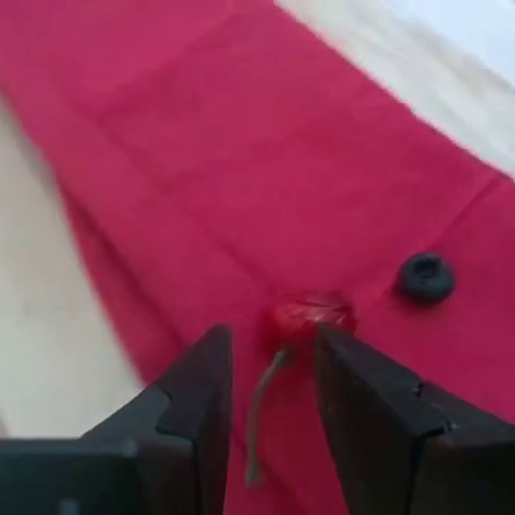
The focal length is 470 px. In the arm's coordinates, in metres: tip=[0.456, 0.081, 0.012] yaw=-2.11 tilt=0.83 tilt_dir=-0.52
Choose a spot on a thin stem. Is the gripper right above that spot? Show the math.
Thin stem: at (282, 355)
Where the gripper would land: (269, 358)
Gap right in the image ≈ 0.003 m
Gap up in the image ≈ 0.001 m
Image right, in the arm's axes = (cos(yaw), sin(yaw)) = (cos(-2.11), sin(-2.11)) = (-0.513, -0.858)
Image up, in the arm's axes = (-sin(yaw), cos(yaw)) = (0.858, -0.513)
Move = gap right × image right + gap up × image up = 0.003 × (-0.513, -0.858) + 0.001 × (0.858, -0.513) = (-0.001, -0.003) m
Target = tip + move = (0.456, 0.081) + (-0.001, -0.003) = (0.455, 0.078) m
Length of the move = √((-0.001)² + (-0.003)²) = 0.003 m
Lined up (within 0.02 m)? 0.003 < 0.02, so yes
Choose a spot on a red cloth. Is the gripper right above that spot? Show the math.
Red cloth: at (261, 183)
Where the gripper would land: (269, 358)
Gap right in the image ≈ -0.001 m
Gap up in the image ≈ 0.060 m
Image right, in the arm's axes = (cos(yaw), sin(yaw)) = (cos(-2.11), sin(-2.11)) = (-0.513, -0.858)
Image up, in the arm's axes = (-sin(yaw), cos(yaw)) = (0.858, -0.513)
Move = gap right × image right + gap up × image up = -0.001 × (-0.513, -0.858) + 0.060 × (0.858, -0.513) = (0.052, -0.030) m
Target = tip + move = (0.456, 0.081) + (0.052, -0.030) = (0.508, 0.051) m
Length of the move = √(0.052² + (-0.030)²) = 0.060 m
Lined up (within 0.02 m)? 0.060 ≥ 0.02, so no
